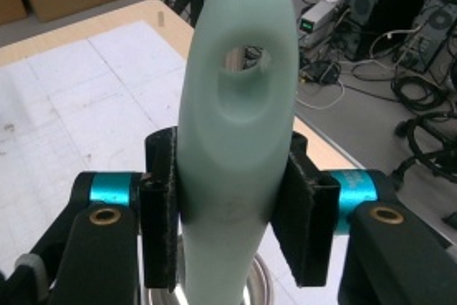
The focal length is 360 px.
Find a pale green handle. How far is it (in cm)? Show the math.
Pixel: (235, 118)
Edge pixels: (177, 131), (288, 143)
Size in the image = √((288 − 177)² + (143 − 131)²) = 112 px
Physical size ≈ 2.5 cm
Distance = focal length × physical size ÷ size in the image = 360 × 2.5 ÷ 112 = 8.0 cm
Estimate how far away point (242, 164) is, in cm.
7.8
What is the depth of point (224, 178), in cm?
8.0
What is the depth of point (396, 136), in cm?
142.3
